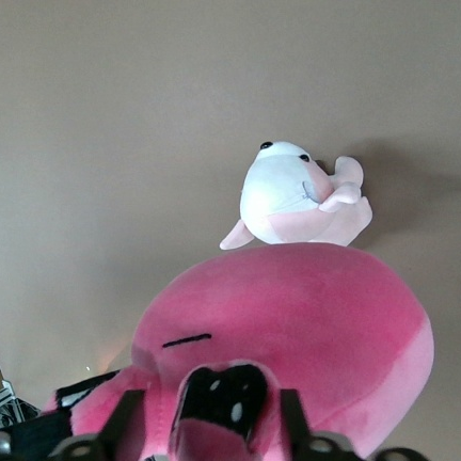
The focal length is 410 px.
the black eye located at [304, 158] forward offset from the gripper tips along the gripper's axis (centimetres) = 28.5
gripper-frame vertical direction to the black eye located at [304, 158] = up
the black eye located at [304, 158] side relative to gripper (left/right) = right
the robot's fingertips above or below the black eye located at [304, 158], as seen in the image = below
